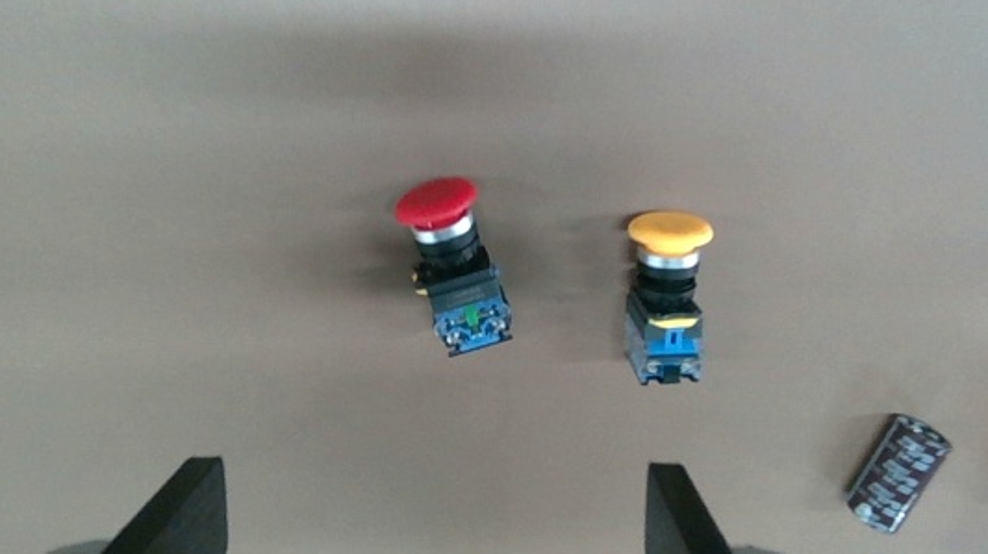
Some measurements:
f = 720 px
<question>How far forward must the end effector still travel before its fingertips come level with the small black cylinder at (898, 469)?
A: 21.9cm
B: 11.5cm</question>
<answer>A</answer>
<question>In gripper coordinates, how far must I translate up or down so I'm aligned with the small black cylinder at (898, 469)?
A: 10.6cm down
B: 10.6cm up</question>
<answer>A</answer>
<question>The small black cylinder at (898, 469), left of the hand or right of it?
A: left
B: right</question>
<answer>B</answer>
